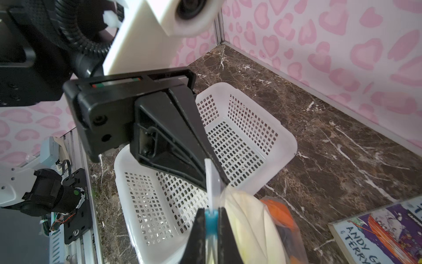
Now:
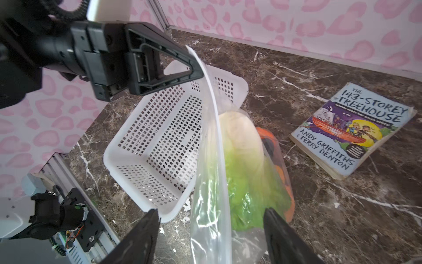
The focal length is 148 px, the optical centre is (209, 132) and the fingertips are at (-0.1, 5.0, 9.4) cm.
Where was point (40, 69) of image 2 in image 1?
[70, 74]
